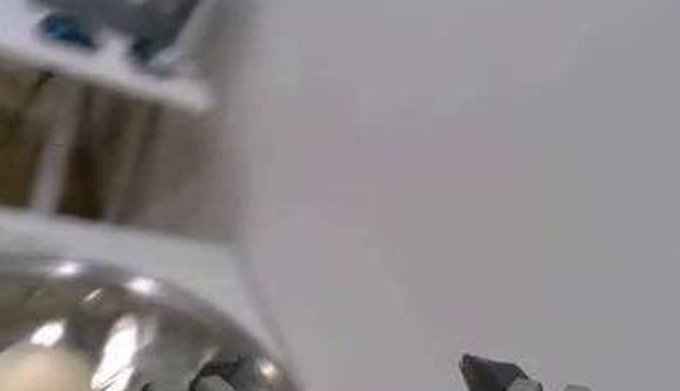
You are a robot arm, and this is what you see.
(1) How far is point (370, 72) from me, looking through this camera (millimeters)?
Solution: The range from the camera to point (370, 72) is 732 mm.
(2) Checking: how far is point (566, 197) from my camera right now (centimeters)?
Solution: The camera is separated from point (566, 197) by 45 cm.
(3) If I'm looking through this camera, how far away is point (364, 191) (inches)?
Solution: Point (364, 191) sits 27 in from the camera.
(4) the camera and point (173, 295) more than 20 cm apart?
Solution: yes
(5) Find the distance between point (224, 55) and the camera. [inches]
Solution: The distance between the lens and point (224, 55) is 49 in.
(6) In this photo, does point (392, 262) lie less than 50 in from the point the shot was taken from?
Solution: yes
